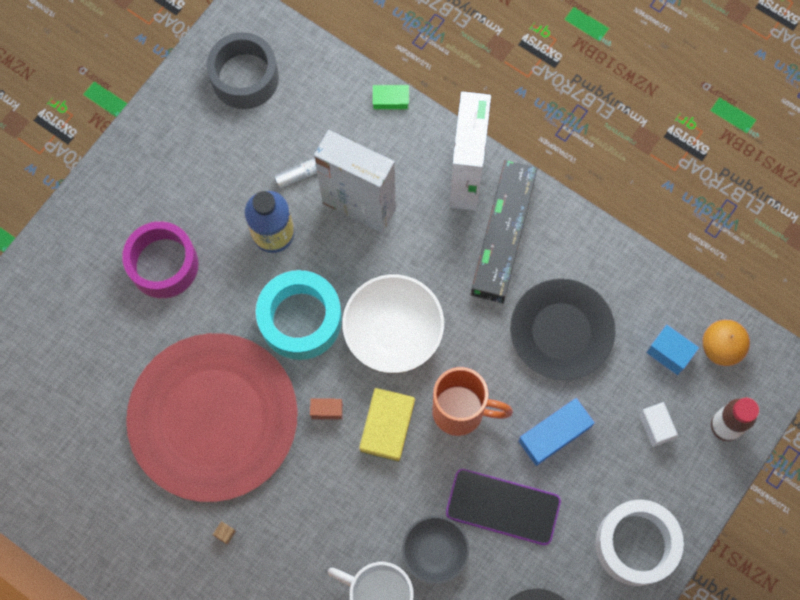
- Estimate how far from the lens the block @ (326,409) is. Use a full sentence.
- From the look of it, the block @ (326,409) is 1.76m from the camera.
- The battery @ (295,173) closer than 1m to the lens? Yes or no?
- no
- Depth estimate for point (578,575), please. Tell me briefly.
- In camera coordinates, point (578,575) has a depth of 1.73m.
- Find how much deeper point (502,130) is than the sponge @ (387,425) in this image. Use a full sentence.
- Behind the sponge @ (387,425), at a greater camera distance, sits point (502,130), by 0.80m.
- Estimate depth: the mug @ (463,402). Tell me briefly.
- The mug @ (463,402) sits 1.79m from the camera.
